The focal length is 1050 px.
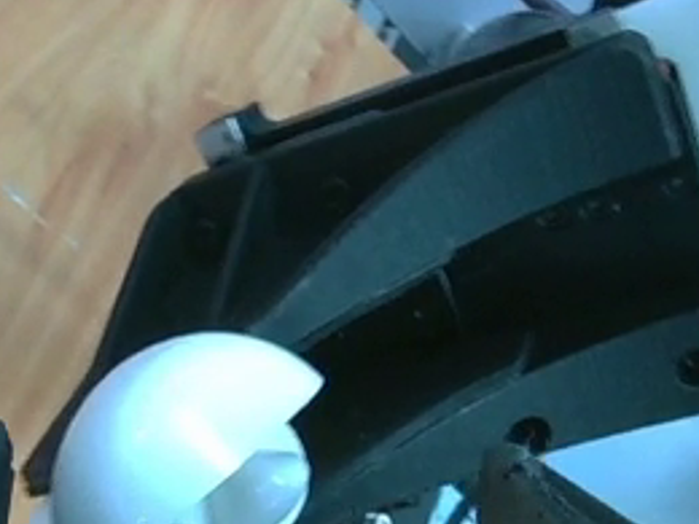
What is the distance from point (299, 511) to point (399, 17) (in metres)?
0.649

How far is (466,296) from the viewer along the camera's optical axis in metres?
0.211

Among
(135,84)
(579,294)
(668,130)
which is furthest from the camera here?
(135,84)

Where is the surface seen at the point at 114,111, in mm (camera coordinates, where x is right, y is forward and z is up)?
(-111, 488, 70)

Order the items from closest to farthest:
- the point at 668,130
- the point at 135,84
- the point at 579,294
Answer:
the point at 668,130
the point at 579,294
the point at 135,84

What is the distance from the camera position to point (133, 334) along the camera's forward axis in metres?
0.189

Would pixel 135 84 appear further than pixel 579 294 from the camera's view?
Yes

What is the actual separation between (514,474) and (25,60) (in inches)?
15.33

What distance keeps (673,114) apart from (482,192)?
3.4 cm

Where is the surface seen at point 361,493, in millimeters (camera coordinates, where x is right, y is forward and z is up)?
(2, 179, -40)

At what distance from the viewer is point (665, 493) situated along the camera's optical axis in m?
0.724

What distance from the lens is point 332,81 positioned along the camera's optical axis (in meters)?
0.627

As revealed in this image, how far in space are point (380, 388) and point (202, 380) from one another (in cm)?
7.0

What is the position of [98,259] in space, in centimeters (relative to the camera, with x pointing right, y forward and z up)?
(-10.9, 44.7, 0.1)

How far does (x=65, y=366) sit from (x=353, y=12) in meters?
0.345

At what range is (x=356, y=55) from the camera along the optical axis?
2.152 feet

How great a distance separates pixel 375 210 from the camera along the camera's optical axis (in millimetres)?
176

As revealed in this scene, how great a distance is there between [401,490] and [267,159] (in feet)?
0.223

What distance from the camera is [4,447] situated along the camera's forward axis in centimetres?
14.0

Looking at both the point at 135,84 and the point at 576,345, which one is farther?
the point at 135,84

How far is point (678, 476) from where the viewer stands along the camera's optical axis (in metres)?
0.748

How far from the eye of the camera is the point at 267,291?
0.582ft

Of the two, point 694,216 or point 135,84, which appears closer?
point 694,216
